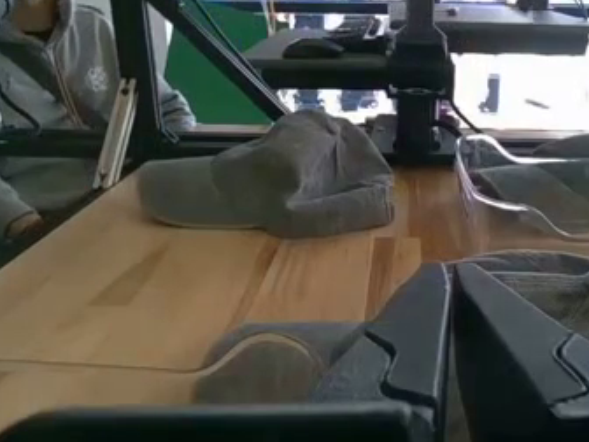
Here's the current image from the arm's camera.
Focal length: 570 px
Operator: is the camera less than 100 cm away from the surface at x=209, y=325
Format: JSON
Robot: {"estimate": true}
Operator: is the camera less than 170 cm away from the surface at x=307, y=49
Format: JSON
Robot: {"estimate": true}
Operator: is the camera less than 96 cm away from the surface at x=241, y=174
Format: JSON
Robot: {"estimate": true}
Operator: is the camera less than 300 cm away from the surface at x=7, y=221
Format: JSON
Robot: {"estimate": true}
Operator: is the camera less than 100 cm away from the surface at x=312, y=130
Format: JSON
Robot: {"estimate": true}
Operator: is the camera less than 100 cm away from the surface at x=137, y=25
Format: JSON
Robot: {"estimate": true}
